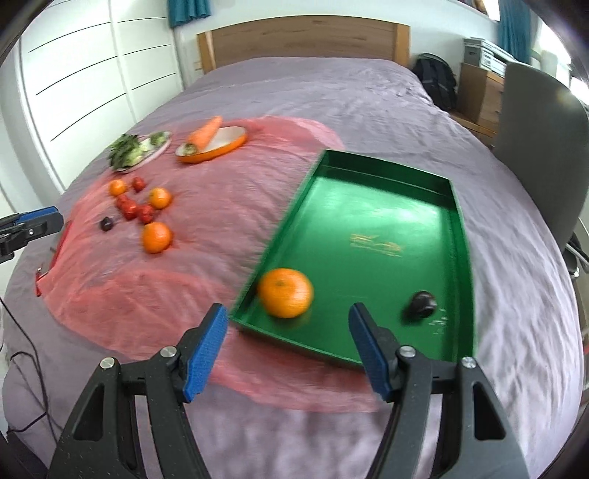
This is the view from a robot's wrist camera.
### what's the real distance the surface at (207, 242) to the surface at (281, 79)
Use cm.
Roughly 107.1 centimeters.

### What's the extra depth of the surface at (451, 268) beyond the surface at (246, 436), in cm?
Roughly 8.5 centimeters.

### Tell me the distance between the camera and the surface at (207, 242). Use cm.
Roughly 26.0 centimeters.

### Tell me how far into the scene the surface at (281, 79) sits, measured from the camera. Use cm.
Roughly 92.0 centimeters.

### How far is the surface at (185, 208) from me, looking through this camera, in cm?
Roughly 30.9 centimeters.

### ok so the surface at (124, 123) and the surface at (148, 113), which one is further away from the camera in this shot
The surface at (148, 113).

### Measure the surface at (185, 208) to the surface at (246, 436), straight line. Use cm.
Roughly 29.8 centimeters.

